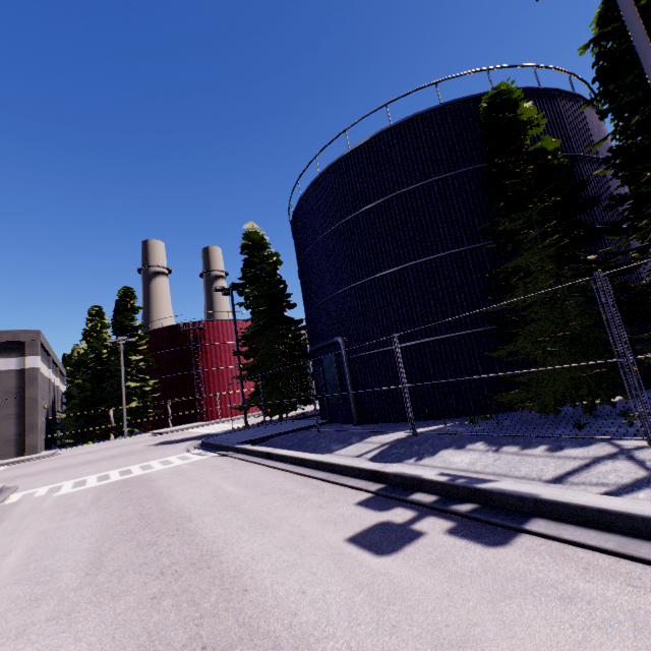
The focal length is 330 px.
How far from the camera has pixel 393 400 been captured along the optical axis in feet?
43.0

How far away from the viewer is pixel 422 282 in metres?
12.7

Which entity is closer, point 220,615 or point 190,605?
point 220,615

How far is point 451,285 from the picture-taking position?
40.3 ft

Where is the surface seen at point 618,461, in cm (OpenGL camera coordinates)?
(482, -223, -535)

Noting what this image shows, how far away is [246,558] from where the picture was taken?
13.7 ft

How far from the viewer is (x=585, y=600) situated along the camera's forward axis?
103 inches

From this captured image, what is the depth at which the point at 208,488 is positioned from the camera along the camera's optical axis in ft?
26.3

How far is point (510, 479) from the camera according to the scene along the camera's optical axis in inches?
234

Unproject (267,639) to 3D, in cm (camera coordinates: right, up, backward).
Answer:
(-49, -265, -275)

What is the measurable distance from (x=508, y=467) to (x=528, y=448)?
0.80m

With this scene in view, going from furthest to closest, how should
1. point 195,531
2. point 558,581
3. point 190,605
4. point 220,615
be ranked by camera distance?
1. point 195,531
2. point 190,605
3. point 220,615
4. point 558,581

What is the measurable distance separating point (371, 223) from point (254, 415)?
27335mm

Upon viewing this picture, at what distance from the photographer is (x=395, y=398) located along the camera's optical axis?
13.1 meters

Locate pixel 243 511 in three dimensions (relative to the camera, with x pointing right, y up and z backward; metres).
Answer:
(-1.51, -3.42, -6.00)

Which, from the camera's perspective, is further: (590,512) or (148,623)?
(590,512)

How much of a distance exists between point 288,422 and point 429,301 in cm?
1106

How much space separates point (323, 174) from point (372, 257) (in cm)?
550

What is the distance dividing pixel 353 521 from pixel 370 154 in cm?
1422

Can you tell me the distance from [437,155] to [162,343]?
37869 mm

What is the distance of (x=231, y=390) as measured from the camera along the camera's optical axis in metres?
40.2

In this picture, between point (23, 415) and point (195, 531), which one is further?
point (23, 415)

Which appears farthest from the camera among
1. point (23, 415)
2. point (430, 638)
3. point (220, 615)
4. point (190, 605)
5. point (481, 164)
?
point (23, 415)
